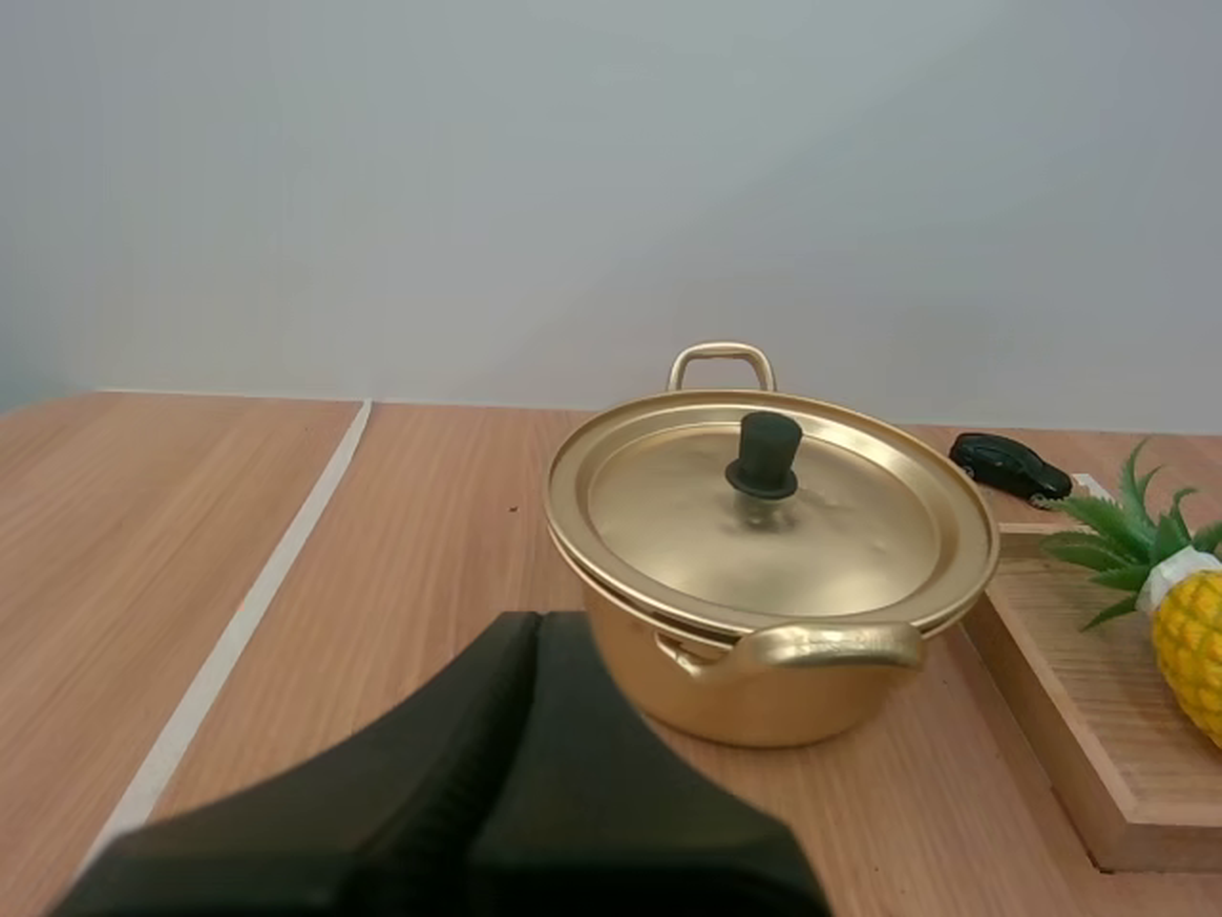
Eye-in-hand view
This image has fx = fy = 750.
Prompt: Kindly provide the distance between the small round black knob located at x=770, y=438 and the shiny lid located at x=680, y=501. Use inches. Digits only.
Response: 1.6

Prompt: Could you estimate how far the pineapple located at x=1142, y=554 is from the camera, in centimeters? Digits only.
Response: 30.8

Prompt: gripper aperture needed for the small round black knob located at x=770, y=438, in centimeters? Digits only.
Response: 2.0

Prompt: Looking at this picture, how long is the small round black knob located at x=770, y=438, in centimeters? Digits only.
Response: 3.2

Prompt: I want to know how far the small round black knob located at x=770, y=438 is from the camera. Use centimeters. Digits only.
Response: 27.1

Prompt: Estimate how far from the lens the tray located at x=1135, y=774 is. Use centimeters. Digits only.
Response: 26.0

